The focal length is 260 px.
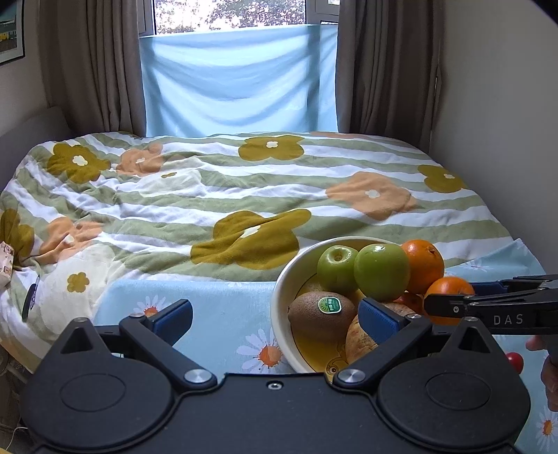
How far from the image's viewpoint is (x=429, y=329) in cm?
8.3

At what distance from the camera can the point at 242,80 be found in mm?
1227

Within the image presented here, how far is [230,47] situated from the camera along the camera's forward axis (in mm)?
1095

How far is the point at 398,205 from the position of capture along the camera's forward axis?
71.6 centimetres

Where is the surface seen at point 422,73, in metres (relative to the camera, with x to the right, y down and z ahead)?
(0.783, -0.894, 1.000)

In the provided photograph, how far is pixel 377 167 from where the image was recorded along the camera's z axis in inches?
35.73

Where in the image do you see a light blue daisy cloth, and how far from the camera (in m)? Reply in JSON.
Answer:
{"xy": [216, 307], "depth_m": 0.279}

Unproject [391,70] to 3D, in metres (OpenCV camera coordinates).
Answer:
(0.611, -0.899, 1.041)

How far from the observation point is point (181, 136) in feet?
4.613

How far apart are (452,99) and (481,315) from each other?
1321mm

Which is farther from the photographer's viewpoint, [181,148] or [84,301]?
[181,148]

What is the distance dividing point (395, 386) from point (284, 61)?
1.509 meters

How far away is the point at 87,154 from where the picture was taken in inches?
36.12

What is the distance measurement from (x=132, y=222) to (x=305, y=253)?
639 millimetres

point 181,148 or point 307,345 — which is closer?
point 307,345

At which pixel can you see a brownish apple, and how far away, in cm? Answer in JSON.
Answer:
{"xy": [359, 341], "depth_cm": 18.4}

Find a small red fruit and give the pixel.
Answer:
(514,361)

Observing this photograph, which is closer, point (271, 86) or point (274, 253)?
point (274, 253)

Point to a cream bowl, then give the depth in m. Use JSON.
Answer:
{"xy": [276, 309], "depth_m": 0.236}

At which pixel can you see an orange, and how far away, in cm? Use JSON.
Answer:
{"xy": [424, 265], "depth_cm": 22.6}

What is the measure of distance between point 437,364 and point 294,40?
1.520 meters

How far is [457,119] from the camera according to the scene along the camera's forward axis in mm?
926

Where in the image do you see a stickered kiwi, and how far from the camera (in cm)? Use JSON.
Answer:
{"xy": [321, 314], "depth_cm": 22.4}
